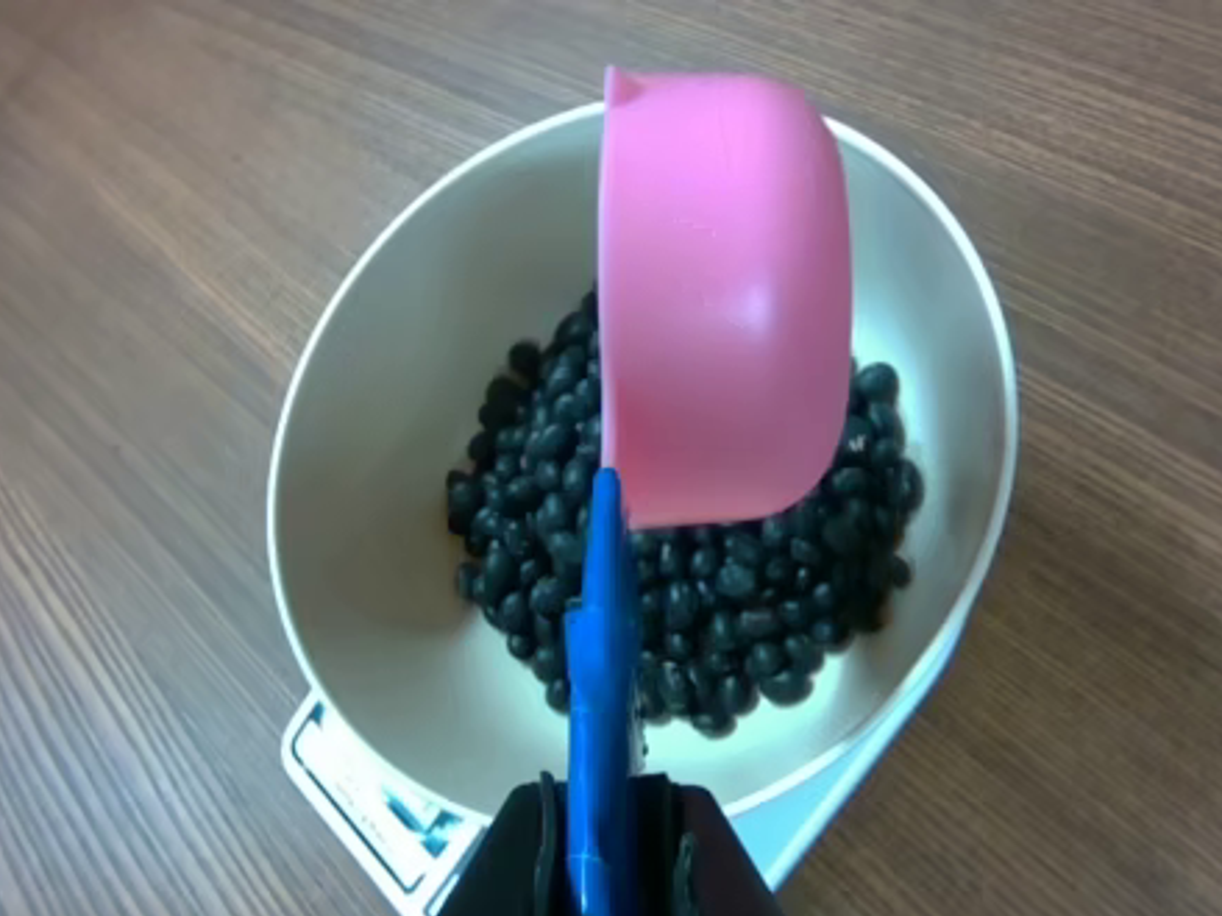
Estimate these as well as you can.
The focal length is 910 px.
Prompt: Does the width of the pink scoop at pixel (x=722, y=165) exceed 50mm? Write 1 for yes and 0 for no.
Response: 0

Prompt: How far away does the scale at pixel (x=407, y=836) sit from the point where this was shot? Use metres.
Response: The z-distance from the camera to the scale at pixel (x=407, y=836) is 0.274m.

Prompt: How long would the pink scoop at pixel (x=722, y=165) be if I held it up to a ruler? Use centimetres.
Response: The true length of the pink scoop at pixel (x=722, y=165), not its pixel size, is 6.8cm.

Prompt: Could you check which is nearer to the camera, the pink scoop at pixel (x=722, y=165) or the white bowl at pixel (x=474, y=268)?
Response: From the camera's viewpoint, the closer of the pink scoop at pixel (x=722, y=165) and the white bowl at pixel (x=474, y=268) is the pink scoop.

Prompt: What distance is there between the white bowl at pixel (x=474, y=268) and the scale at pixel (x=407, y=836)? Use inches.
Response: Measured in 3D, the distance from the white bowl at pixel (x=474, y=268) to the scale at pixel (x=407, y=836) is 6.7in.

